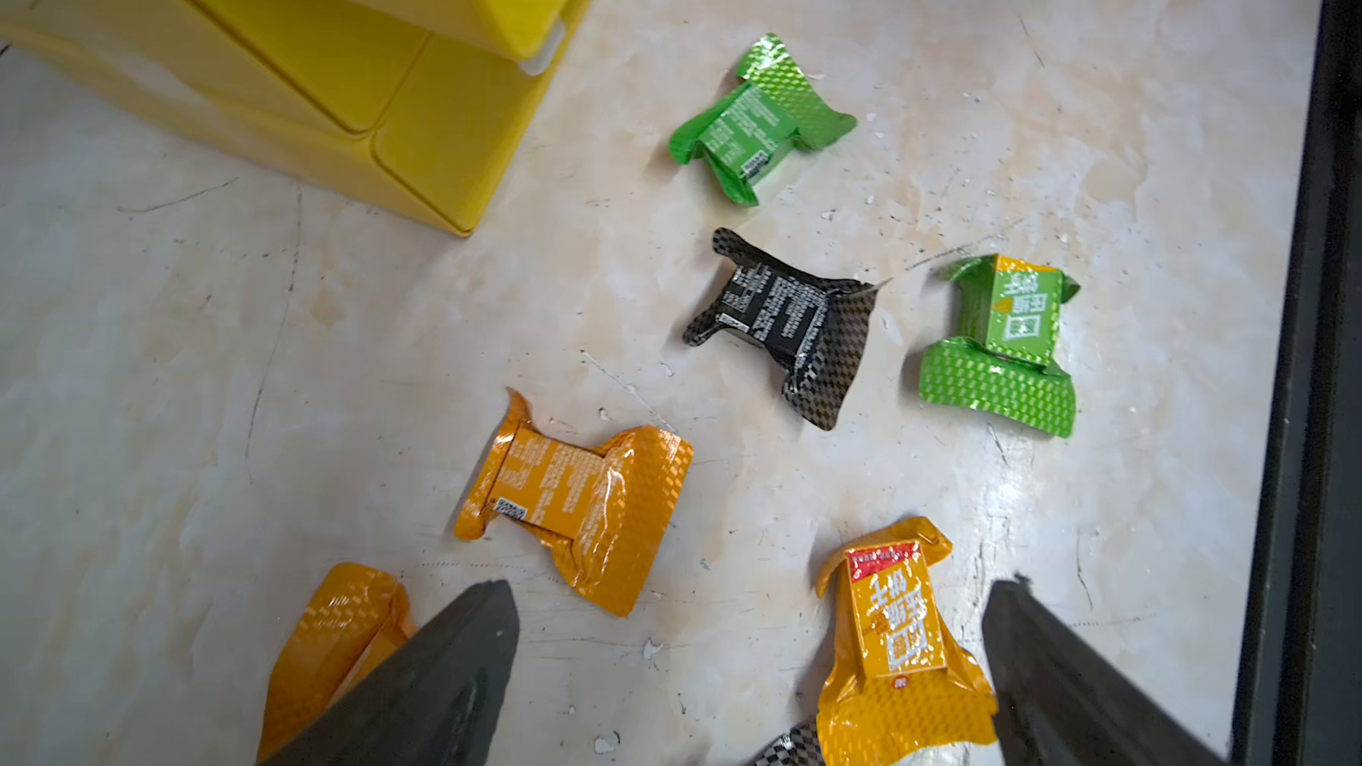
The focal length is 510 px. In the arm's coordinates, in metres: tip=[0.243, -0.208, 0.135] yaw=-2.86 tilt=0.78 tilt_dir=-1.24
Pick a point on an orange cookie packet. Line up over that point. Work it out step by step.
Orange cookie packet: pixel (595, 500)
Spot straight below the gripper: (752, 549)
Offset right in the picture ≈ -0.063 m
Offset up in the picture ≈ 0.018 m
Picture right, in the arm's axes = (cos(yaw), sin(yaw)) = (cos(-2.86), sin(-2.86)) = (-0.961, -0.278)
Picture up, in the arm's axes = (-sin(yaw), cos(yaw)) = (0.278, -0.961)
Move = offset right × picture right + offset up × picture up = -0.063 × (-0.961, -0.278) + 0.018 × (0.278, -0.961) = (0.066, 0.000) m
New position = tip + move = (0.243, -0.208) + (0.066, 0.000) = (0.309, -0.208) m
Distance to move = √(0.066² + 0.000²) = 0.066 m
Lined up already (within 0.02 m)? 0.066 ≥ 0.02, so no
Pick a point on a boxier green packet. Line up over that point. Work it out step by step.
Boxier green packet: pixel (773, 117)
Spot straight below the gripper: (752, 549)
Offset right in the picture ≈ 0.013 m
Offset up in the picture ≈ 0.187 m
Picture right, in the arm's axes = (cos(yaw), sin(yaw)) = (cos(-2.86), sin(-2.86)) = (-0.961, -0.278)
Picture up, in the arm's axes = (-sin(yaw), cos(yaw)) = (0.278, -0.961)
Move = offset right × picture right + offset up × picture up = 0.013 × (-0.961, -0.278) + 0.187 × (0.278, -0.961) = (0.039, -0.183) m
New position = tip + move = (0.243, -0.208) + (0.039, -0.183) = (0.282, -0.391) m
Distance to move = √(0.039² + (-0.183)²) = 0.187 m
Lined up already (within 0.02 m)? 0.187 ≥ 0.02, so no
